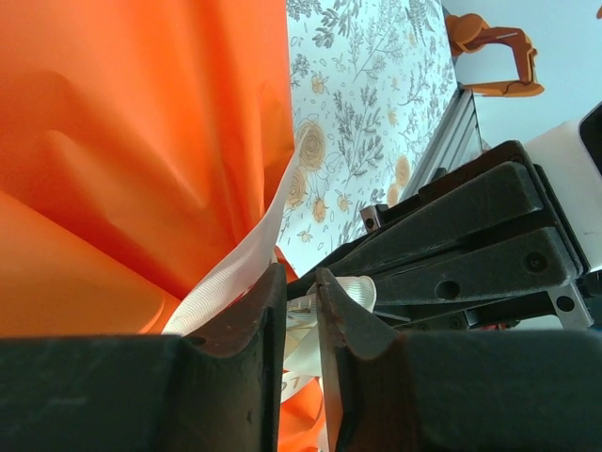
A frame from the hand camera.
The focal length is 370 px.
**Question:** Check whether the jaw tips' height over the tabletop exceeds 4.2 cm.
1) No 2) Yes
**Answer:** 2

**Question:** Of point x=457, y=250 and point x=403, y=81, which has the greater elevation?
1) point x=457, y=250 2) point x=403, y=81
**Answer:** 1

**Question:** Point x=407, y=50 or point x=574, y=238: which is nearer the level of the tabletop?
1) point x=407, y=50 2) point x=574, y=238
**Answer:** 1

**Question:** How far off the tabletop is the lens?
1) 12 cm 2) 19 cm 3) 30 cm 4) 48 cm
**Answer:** 2

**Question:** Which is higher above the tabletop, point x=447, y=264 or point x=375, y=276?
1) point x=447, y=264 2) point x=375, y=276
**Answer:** 1

